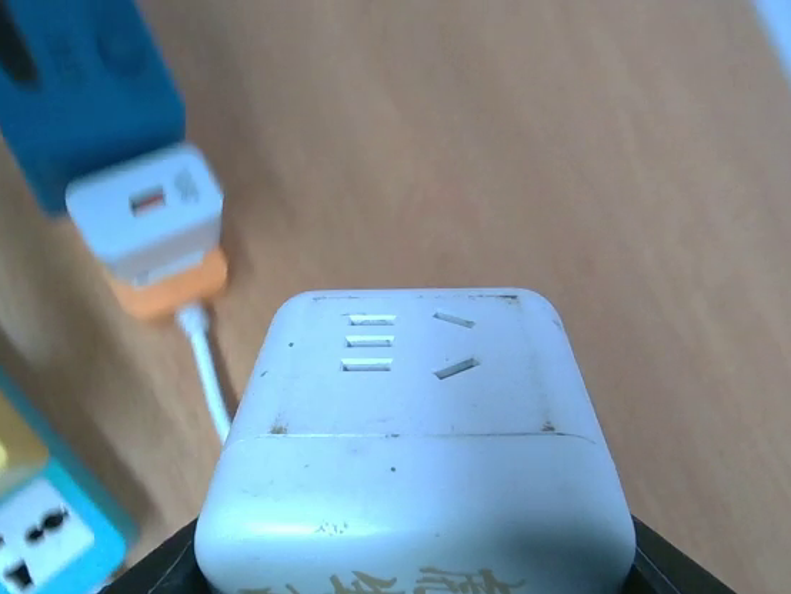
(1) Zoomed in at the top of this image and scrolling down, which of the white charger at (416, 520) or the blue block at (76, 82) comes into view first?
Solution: the blue block
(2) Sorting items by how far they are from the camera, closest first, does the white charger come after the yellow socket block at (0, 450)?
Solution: no
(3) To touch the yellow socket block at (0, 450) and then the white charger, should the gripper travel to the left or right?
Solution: right
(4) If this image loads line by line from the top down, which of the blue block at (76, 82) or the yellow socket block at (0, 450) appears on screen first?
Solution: the blue block
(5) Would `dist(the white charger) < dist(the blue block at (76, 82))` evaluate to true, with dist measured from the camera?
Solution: yes
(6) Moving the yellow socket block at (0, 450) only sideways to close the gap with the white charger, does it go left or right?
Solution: right
